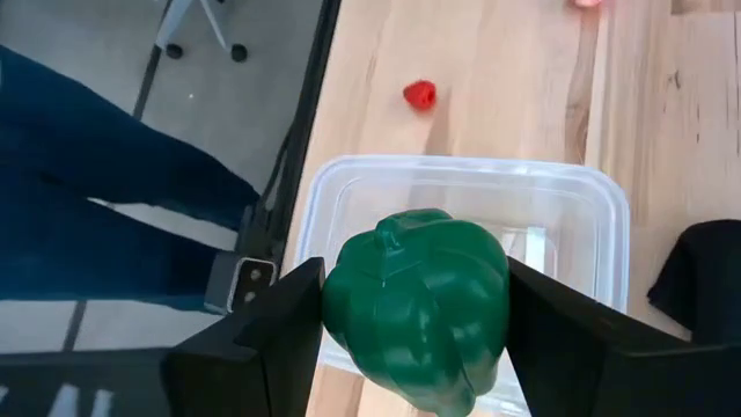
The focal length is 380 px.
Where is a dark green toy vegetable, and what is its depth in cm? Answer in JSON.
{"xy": [415, 291], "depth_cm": 8.2}
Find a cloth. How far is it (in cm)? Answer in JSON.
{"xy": [696, 290], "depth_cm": 20.7}
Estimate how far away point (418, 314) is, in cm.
8.0
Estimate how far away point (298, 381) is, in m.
0.080
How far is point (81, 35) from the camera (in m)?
2.022
